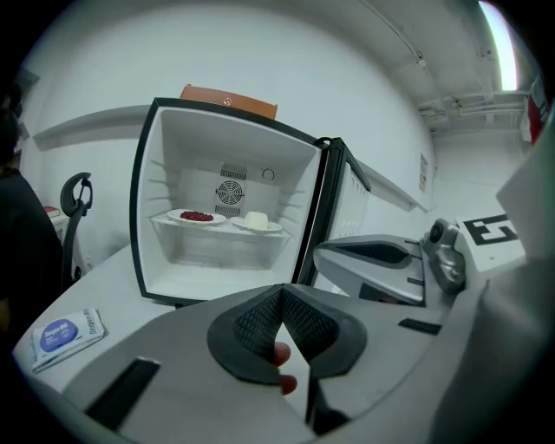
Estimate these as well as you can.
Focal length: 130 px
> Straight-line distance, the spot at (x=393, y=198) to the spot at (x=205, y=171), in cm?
189.6
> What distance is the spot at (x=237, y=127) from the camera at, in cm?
24.1
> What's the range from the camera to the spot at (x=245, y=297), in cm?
8.2
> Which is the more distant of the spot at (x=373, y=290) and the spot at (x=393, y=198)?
spot at (x=393, y=198)
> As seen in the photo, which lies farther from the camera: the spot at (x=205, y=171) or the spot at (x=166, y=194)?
spot at (x=205, y=171)
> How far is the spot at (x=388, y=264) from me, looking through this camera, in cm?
9.0
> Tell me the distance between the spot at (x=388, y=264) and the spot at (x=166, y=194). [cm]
45.8
